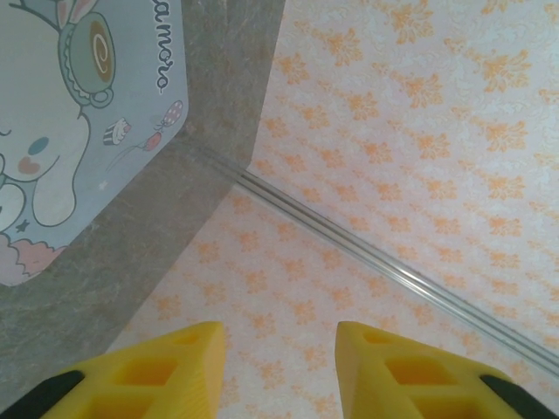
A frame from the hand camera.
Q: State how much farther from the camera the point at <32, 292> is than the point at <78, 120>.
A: Something like 169 mm.
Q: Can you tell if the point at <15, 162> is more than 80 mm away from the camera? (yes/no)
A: Yes
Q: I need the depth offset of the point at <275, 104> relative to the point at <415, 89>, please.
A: The point at <275, 104> sits 152 mm further back.
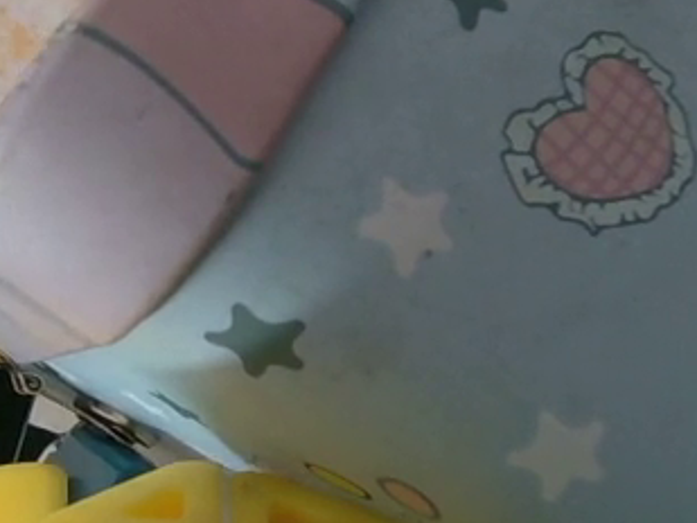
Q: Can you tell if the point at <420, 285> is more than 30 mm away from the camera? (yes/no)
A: Yes
